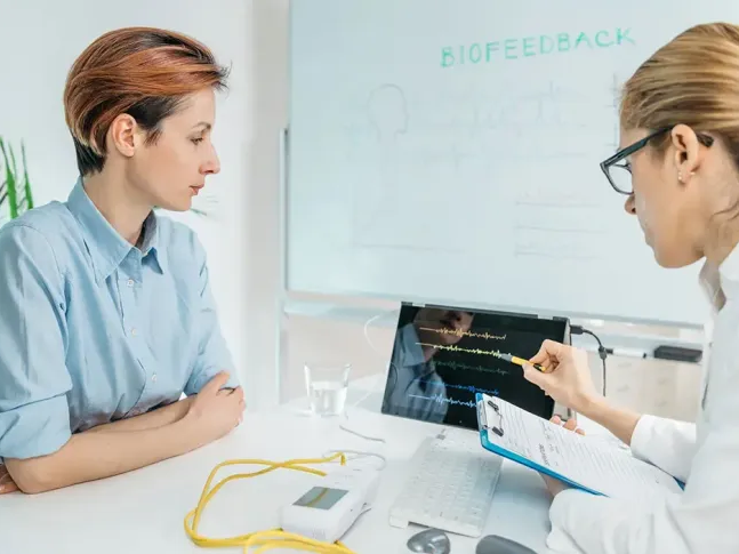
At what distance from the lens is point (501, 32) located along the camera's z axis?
5.27 ft

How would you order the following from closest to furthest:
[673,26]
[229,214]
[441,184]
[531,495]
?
[531,495]
[673,26]
[441,184]
[229,214]

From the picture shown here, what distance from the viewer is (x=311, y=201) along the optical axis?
195 centimetres

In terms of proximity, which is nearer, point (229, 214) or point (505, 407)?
point (505, 407)

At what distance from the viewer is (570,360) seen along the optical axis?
3.62ft

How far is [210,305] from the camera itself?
138cm

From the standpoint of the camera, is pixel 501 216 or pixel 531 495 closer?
pixel 531 495

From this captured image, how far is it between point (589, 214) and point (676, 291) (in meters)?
0.26

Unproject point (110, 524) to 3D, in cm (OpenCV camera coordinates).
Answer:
(-33, 31, 82)

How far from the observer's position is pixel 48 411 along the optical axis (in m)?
0.94

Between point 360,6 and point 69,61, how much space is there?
825mm

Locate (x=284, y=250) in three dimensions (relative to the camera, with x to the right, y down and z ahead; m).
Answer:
(-0.27, -0.08, 2.06)

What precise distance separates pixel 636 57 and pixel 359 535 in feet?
3.97

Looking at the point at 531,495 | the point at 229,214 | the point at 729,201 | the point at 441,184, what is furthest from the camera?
the point at 229,214

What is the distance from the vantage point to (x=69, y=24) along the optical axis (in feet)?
5.92

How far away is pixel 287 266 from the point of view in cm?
205

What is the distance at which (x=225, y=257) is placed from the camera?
237 centimetres

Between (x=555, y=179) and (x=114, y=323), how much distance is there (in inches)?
40.8

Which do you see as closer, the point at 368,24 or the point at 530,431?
the point at 530,431

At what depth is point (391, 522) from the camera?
830mm

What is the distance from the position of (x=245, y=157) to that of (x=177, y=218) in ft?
1.26

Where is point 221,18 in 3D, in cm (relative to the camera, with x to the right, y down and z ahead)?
(-51, -89, 225)

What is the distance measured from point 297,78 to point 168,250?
852mm
